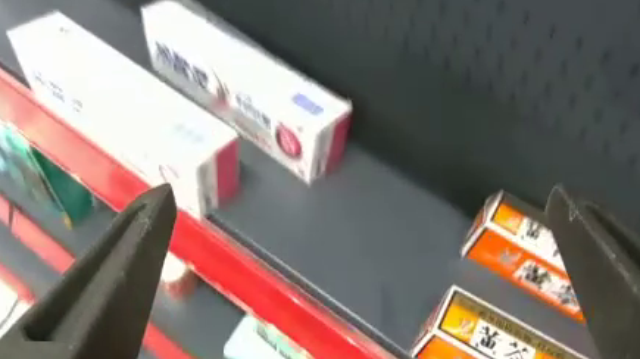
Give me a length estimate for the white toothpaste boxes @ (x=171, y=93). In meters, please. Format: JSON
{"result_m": 0.204}
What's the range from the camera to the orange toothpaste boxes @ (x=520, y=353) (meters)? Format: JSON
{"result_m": 0.270}
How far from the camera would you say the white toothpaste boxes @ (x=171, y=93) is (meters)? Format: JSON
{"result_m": 0.345}
